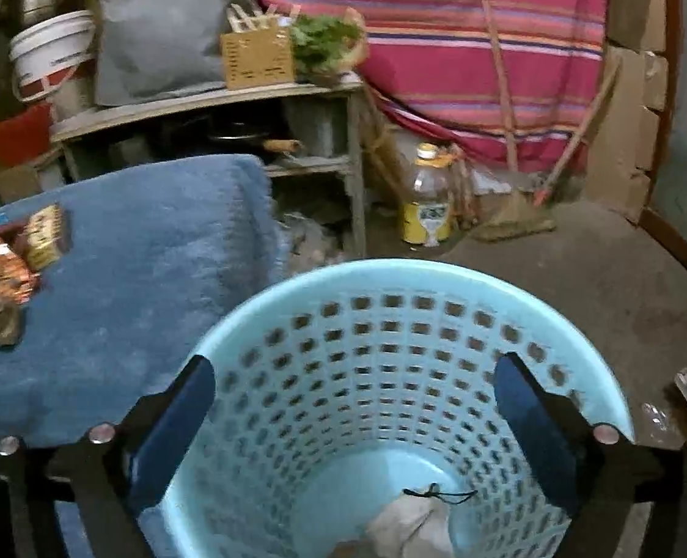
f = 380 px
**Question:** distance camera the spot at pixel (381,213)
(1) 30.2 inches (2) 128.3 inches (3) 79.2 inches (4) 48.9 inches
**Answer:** 4

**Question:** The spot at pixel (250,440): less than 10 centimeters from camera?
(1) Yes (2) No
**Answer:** 2

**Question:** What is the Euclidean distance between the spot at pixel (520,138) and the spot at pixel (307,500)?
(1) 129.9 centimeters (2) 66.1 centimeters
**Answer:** 1

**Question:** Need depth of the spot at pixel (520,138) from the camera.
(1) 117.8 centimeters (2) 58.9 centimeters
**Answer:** 1

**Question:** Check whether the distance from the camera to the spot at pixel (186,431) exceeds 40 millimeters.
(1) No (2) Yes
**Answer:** 2

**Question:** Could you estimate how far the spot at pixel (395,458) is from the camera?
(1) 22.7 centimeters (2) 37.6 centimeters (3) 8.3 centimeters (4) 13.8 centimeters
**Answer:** 2

